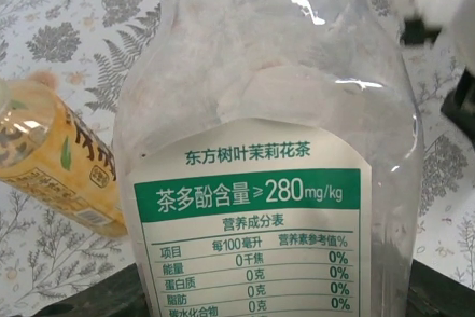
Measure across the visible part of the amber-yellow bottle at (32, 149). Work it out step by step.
Physical size ≈ 5.9 cm
Endpoints: (14, 185), (60, 98)
Size in the image = √((60 - 14)² + (185 - 98)²) = 98 px
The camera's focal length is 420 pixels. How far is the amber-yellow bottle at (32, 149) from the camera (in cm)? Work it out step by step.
Distance = focal length × physical size / size in the image = 420 × 5.9 / 98 = 25.3 cm
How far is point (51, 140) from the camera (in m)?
0.242
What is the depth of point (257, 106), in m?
0.071
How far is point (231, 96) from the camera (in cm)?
7.1
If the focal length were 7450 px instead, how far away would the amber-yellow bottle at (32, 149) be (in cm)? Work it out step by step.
Distance = focal length × physical size / size in the image = 7450 × 5.9 / 98 = 448.5 cm
